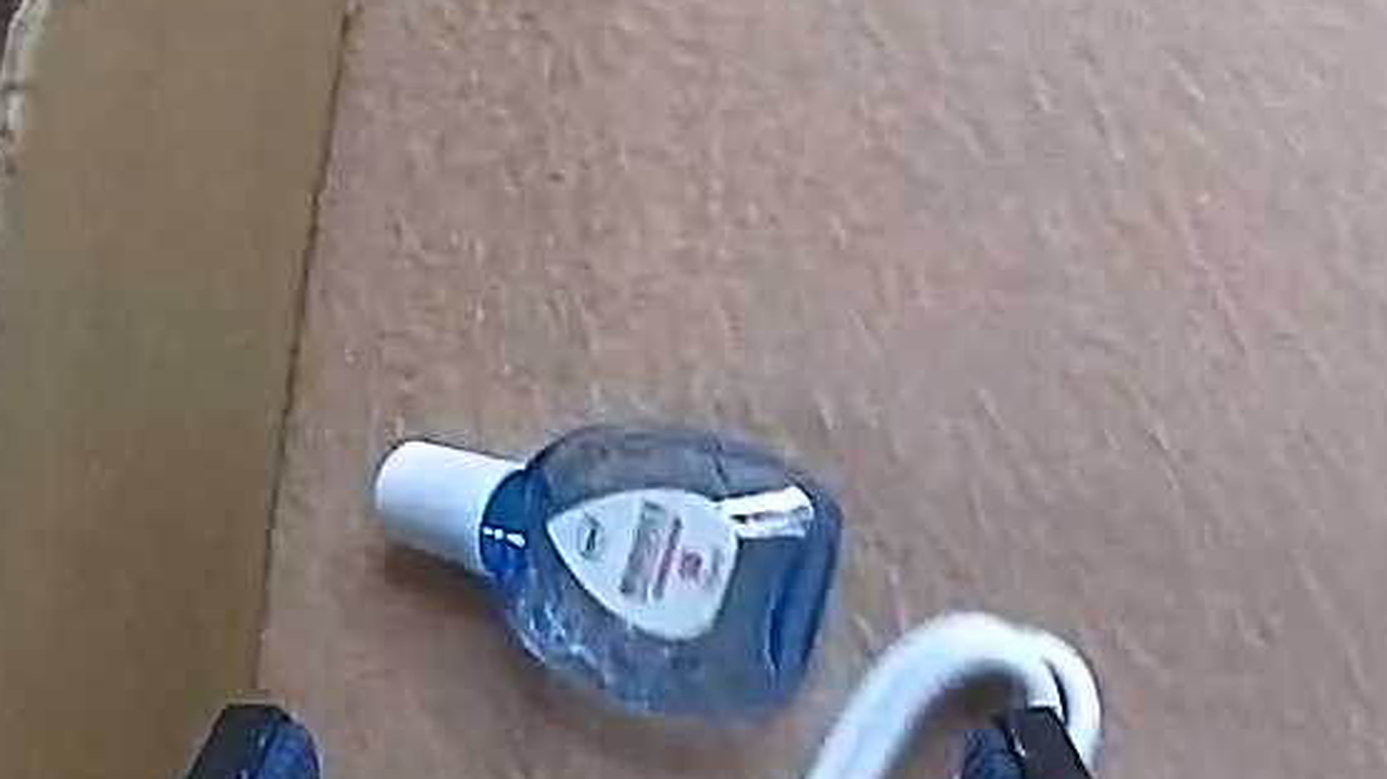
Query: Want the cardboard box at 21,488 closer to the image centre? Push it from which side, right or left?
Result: left
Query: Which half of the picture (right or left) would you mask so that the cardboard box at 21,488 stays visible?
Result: right
